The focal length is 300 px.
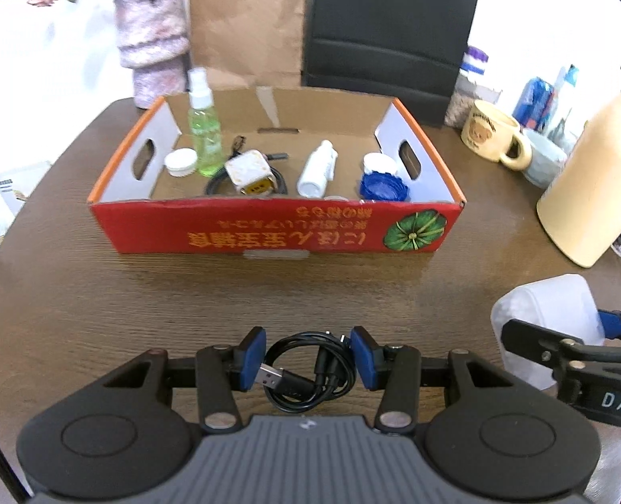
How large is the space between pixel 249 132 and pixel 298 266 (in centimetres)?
24.4

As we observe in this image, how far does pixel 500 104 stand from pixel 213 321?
2.415ft

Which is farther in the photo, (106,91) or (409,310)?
(106,91)

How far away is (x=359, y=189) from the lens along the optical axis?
34.1 cm

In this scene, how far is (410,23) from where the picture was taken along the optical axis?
345 millimetres

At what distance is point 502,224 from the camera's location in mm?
337

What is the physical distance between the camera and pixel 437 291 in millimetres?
264

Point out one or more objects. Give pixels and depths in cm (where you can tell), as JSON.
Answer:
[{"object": "red cardboard box", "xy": [271, 229], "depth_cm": 24.2}, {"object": "coiled black USB cable", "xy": [311, 373]}, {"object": "white bottle", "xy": [319, 169], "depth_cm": 31.4}, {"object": "green spray bottle", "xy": [205, 129], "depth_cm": 28.4}, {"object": "blue lid", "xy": [385, 187], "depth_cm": 32.2}, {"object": "small white jar", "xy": [181, 161], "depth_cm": 32.5}]

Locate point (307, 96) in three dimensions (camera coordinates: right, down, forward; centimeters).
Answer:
(-0.3, -21.2, 37.0)

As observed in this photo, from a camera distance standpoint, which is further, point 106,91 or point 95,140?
point 106,91

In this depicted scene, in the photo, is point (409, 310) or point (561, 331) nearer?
point (561, 331)

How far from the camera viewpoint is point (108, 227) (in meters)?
0.220

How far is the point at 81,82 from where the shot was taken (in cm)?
46.8

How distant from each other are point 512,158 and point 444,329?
15.55 inches

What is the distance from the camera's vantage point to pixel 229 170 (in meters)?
0.290

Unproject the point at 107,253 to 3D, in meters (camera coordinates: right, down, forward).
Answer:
(-0.208, 0.000, 0.255)

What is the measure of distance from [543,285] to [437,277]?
0.131 m

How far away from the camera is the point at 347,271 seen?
26.9cm
